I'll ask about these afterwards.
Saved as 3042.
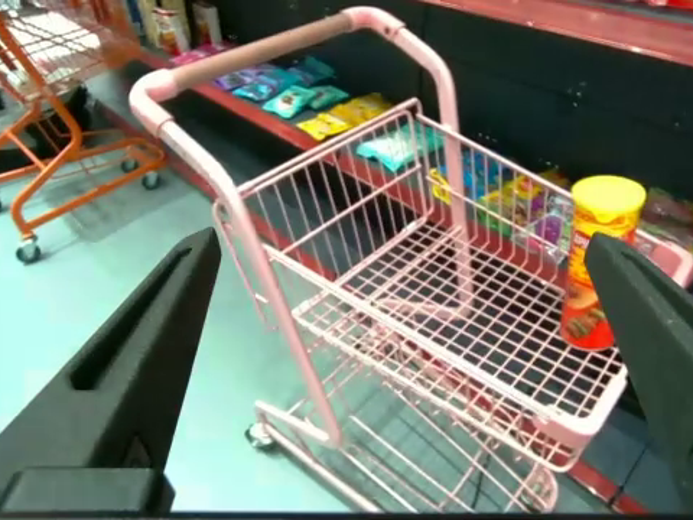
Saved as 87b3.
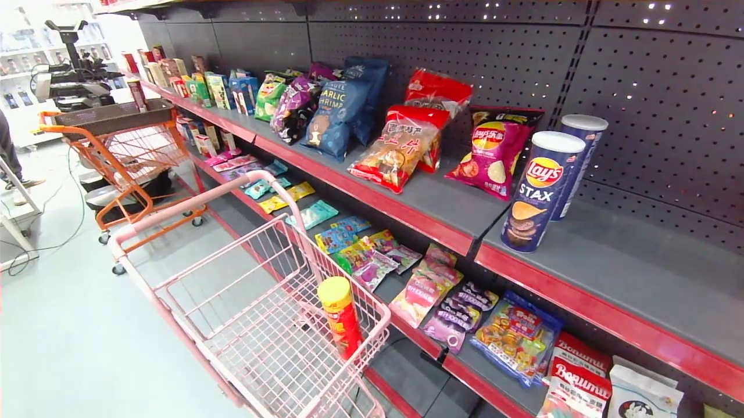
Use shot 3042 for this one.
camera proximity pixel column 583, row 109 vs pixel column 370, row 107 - Pixel column 583, row 109
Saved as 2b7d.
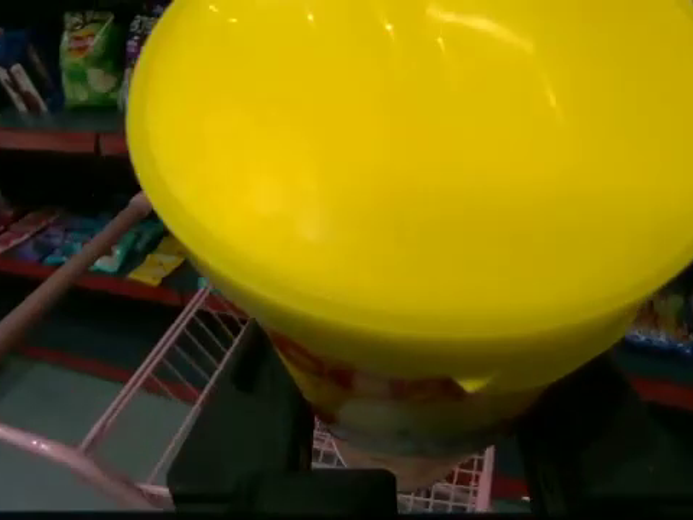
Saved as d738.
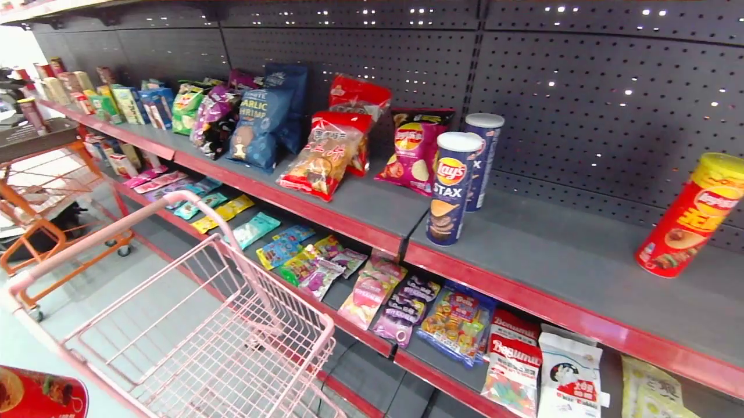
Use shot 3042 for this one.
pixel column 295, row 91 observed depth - 1.25 m
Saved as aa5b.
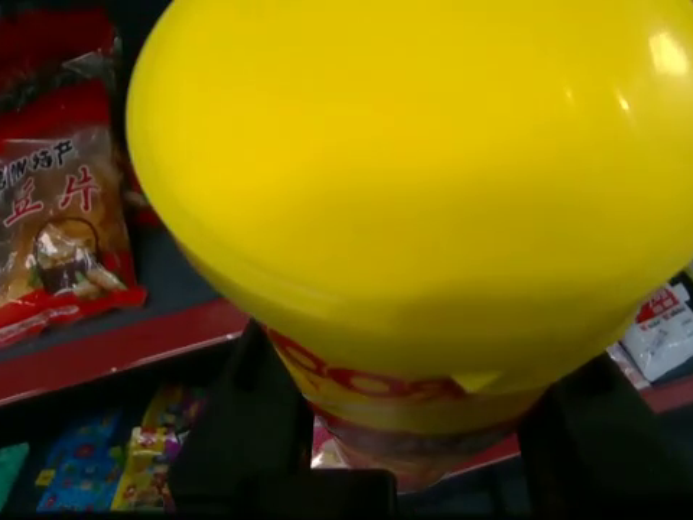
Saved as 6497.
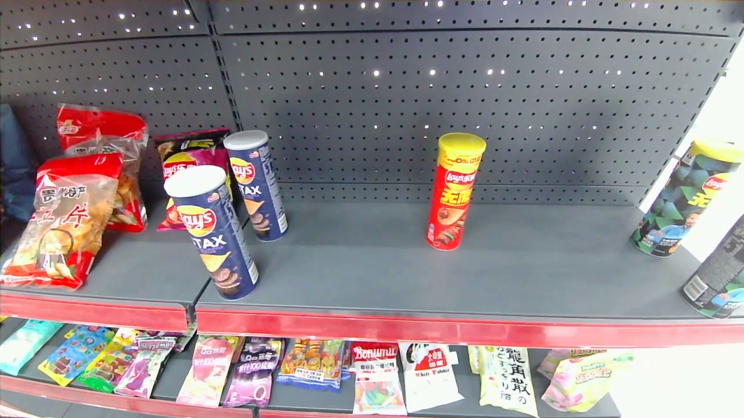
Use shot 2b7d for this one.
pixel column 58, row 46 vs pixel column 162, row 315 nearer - Pixel column 58, row 46
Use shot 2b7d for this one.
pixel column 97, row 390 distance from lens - 1.56 m
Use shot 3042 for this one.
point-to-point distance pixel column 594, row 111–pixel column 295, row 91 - 0.73 m
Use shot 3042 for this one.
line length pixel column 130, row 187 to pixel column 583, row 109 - 1.67 m
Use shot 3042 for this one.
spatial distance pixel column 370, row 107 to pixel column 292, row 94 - 0.21 m
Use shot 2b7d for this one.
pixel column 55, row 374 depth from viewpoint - 1.65 m
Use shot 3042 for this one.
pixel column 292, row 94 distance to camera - 1.24 m
